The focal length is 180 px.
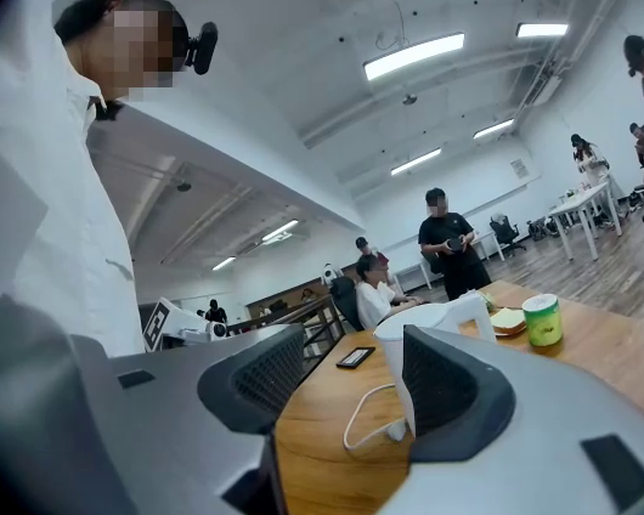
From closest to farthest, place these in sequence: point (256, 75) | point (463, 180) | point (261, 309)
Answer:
point (256, 75), point (463, 180), point (261, 309)

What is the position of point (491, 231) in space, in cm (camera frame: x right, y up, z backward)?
(418.2, 55.1, -340.1)

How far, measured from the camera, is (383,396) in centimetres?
43.6

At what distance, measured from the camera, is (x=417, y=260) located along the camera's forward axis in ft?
14.749

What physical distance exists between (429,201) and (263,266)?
19.810 feet

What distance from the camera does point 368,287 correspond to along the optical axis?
1406 millimetres

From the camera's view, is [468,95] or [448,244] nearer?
[448,244]

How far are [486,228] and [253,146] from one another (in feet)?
17.857

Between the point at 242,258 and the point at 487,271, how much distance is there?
7.688m

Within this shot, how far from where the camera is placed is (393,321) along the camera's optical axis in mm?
327

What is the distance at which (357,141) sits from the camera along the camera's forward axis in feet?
10.370

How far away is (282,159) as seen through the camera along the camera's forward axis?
1883 millimetres

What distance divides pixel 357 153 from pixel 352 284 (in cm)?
313.8

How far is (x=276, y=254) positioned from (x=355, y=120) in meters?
4.895

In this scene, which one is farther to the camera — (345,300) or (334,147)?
(334,147)

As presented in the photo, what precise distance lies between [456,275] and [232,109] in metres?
2.587

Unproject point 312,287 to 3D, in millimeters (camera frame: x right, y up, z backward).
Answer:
(-295, -947, -5864)

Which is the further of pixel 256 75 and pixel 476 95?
pixel 476 95

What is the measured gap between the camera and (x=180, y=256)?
526.8cm

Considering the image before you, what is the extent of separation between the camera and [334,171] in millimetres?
3981

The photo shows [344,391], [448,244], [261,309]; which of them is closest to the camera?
[344,391]

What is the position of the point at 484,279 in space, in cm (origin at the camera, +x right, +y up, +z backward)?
(149.5, -25.3, -133.4)

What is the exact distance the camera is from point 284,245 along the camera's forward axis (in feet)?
20.419
